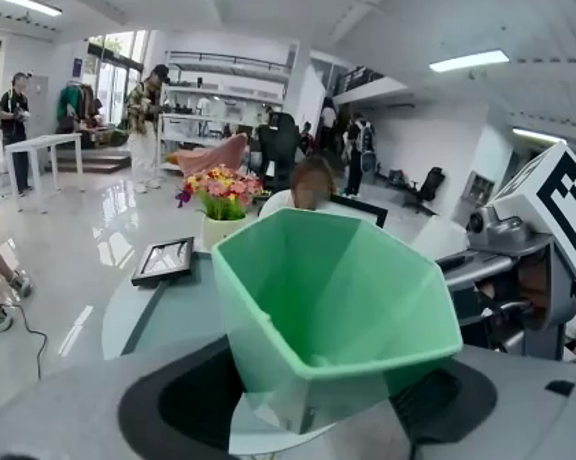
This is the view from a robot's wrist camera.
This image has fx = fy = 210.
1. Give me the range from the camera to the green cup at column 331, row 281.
0.10 metres
